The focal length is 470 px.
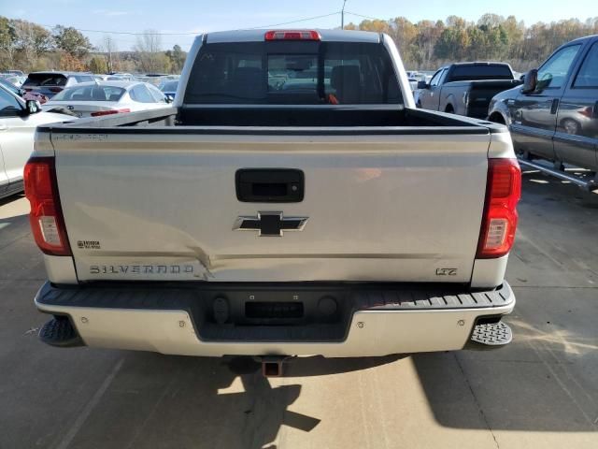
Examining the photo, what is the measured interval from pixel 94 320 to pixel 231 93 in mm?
2572

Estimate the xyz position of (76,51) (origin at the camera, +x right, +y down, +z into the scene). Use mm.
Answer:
(-31313, -24223, 66312)

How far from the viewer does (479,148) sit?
2088mm

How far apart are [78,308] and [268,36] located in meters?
2.89

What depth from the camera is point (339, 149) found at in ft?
6.88

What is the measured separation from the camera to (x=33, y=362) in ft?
10.7

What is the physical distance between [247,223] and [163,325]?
0.62 m

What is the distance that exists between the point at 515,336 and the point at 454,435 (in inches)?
50.3

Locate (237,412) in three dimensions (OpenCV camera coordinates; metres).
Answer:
(-0.36, 1.10, 2.76)

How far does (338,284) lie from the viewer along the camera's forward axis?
2316 mm

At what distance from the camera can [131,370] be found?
315 centimetres

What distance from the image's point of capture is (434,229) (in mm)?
2174

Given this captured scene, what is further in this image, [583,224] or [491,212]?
[583,224]

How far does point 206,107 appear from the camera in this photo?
4.11 m

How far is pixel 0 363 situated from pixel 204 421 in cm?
161

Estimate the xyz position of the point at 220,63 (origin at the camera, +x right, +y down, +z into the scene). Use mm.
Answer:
(-690, -1425, 4172)

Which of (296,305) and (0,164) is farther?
(0,164)

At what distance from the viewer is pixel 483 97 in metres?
11.1

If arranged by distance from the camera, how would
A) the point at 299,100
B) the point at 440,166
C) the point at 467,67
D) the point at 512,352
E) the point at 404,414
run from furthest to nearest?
the point at 467,67 > the point at 299,100 > the point at 512,352 > the point at 404,414 > the point at 440,166

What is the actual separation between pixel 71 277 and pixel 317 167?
132cm

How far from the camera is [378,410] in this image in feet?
9.11

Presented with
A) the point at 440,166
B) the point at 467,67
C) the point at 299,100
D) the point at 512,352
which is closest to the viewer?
the point at 440,166
